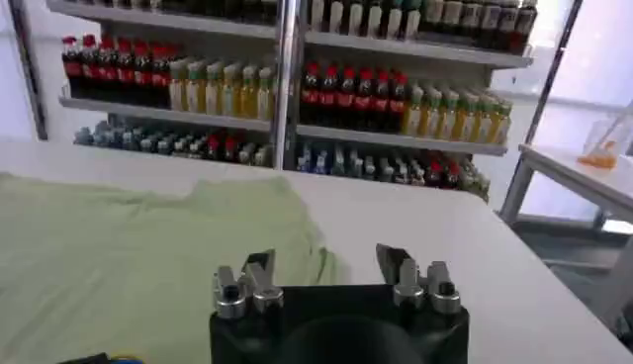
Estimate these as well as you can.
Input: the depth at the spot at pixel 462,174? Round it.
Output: 147 centimeters.
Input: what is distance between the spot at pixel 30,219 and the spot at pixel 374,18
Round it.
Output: 123 centimeters.
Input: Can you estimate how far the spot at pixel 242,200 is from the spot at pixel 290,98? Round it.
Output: 81 centimeters.
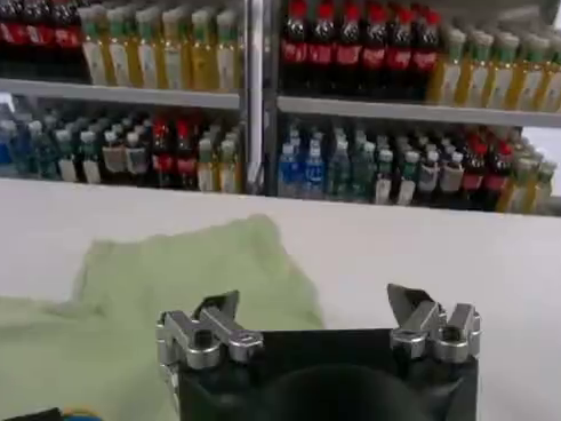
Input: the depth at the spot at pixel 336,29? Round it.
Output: 103 centimeters.
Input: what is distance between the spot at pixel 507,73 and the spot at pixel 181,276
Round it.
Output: 109 centimeters.
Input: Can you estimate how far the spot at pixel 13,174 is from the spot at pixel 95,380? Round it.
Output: 124 centimeters.
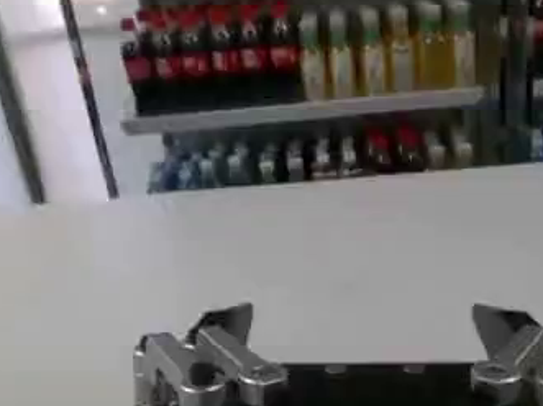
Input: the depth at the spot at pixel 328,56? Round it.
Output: 129 centimeters.
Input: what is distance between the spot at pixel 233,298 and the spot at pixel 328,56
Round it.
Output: 97 centimeters.
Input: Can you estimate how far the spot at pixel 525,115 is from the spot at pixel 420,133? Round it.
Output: 32 centimeters.
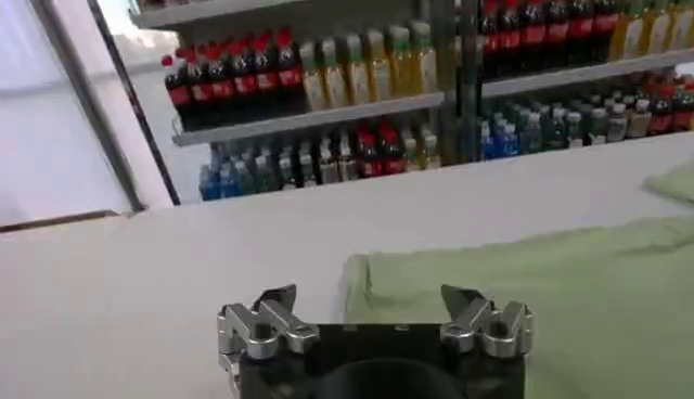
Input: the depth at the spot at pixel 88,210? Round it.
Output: 199 centimeters.
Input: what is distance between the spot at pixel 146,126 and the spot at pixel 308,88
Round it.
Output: 51 centimeters.
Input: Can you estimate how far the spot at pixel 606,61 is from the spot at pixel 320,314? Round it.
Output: 130 centimeters.
